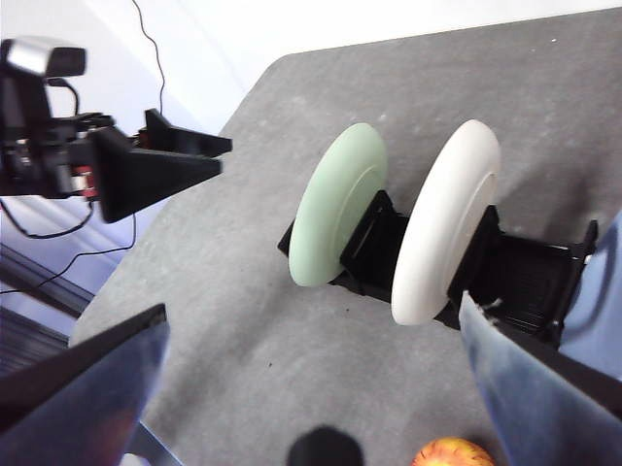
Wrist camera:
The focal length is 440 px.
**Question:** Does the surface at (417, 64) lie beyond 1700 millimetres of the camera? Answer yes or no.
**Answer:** No.

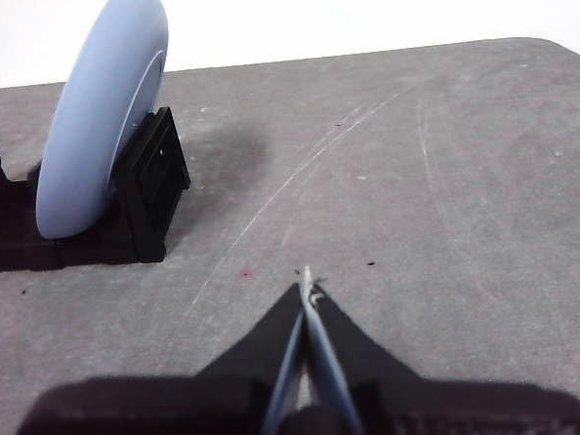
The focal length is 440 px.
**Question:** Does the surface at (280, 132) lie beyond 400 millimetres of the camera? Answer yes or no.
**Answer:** Yes.

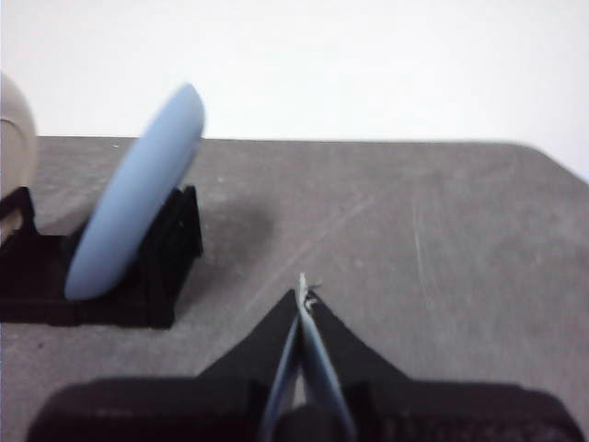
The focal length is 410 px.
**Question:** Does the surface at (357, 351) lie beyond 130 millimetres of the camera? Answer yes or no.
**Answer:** No.

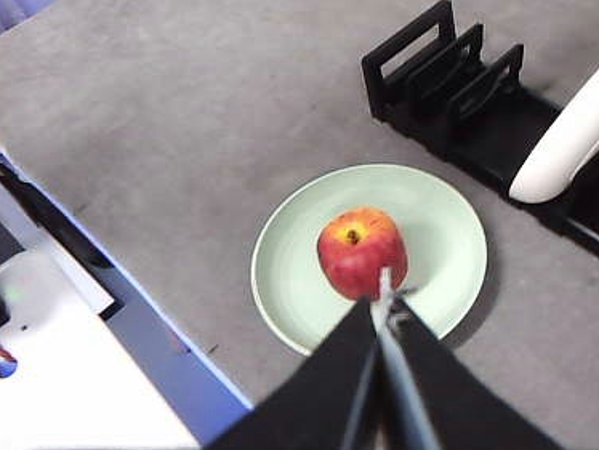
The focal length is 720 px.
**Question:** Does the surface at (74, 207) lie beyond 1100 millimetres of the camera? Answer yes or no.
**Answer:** No.

